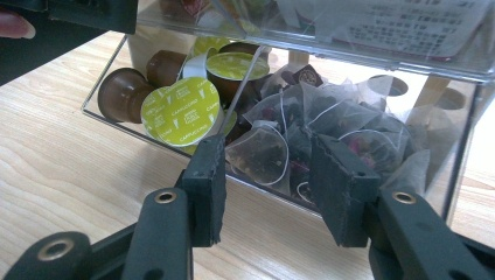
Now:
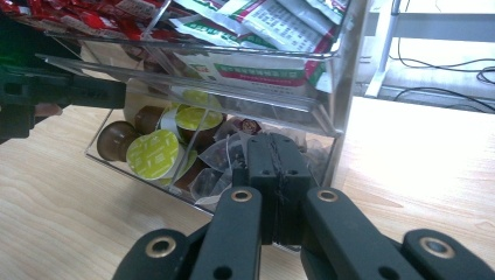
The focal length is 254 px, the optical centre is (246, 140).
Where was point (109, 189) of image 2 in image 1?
[112, 158]
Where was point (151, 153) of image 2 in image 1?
[177, 109]
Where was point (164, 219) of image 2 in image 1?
hidden
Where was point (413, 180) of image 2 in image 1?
out of view
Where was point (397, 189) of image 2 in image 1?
[483, 168]
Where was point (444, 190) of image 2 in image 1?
out of view
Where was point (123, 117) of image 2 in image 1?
[130, 64]
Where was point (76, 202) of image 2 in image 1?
[71, 173]
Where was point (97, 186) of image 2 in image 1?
[97, 154]
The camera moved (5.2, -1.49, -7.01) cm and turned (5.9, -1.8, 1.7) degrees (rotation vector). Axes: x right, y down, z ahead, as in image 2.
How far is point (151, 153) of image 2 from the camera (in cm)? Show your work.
In image 1: (177, 109)
Lens distortion: small
Corrected for the turn = (177, 109) rotated by (-5.9, 1.8, -1.7) degrees = (185, 137)
Parallax in x = 185 - 151 = 34 px
Pixels from centre = 185 - 246 = -61 px
Depth = (focal length * move right - pixels from centre * move ahead) / parallax = (254 * 5.2 - (-61) * (-7.01)) / 34 = (1320.8 - 427.61) / 34 = 893.19 / 34 = 26.3 cm
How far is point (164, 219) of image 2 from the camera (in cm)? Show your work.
In image 1: hidden, so can't triangulate
Depth by eye ≈ 29.8 cm
